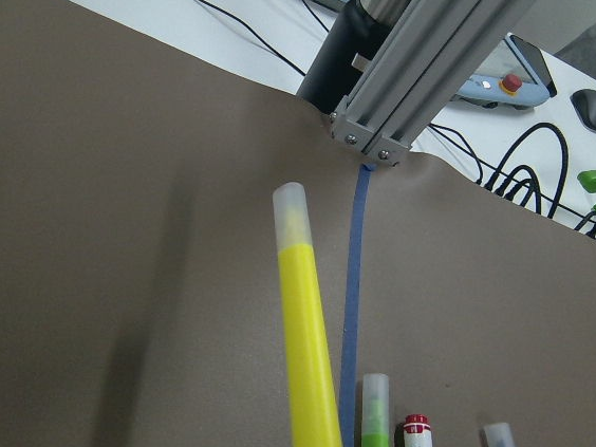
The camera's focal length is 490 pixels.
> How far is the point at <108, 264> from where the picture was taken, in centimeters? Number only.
27.1
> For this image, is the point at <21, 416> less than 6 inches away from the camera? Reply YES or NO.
NO
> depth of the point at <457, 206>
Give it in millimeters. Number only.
440
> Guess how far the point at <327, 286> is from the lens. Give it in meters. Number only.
0.328
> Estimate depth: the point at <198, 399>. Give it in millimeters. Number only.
250
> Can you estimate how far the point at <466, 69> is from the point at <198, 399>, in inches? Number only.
11.3
